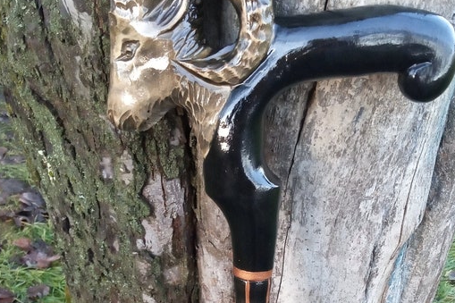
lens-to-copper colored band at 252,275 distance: 56 cm
